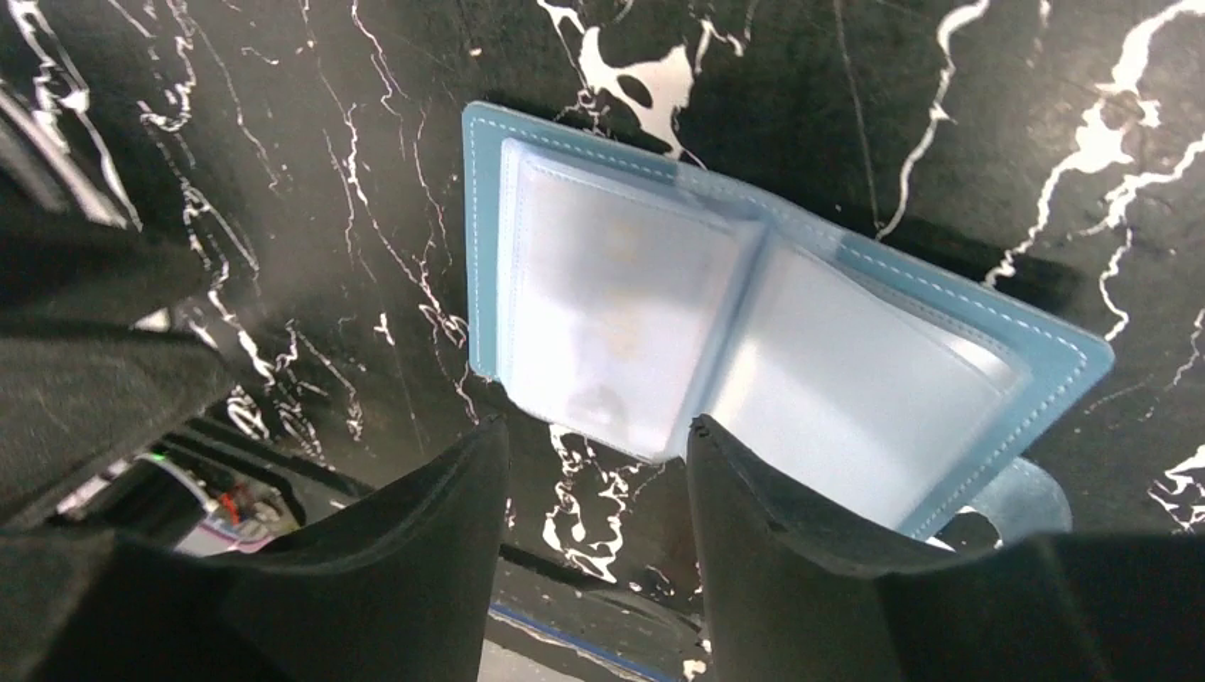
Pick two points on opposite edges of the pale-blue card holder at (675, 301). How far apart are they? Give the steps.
Physical size ≈ 16.2 cm
Edges: (468, 250), (1043, 430)
Size in the image = √((1043 − 468)² + (430 − 250)²) = 603 px
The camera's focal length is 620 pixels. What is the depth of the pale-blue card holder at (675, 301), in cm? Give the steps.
Distance = focal length × physical size / size in the image = 620 × 16.2 / 603 = 16.7 cm
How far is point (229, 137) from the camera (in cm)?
21.0
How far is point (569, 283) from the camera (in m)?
0.176
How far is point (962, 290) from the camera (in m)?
0.132
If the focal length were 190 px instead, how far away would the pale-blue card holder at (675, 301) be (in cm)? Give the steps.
Distance = focal length × physical size / size in the image = 190 × 16.2 / 603 = 5.1 cm
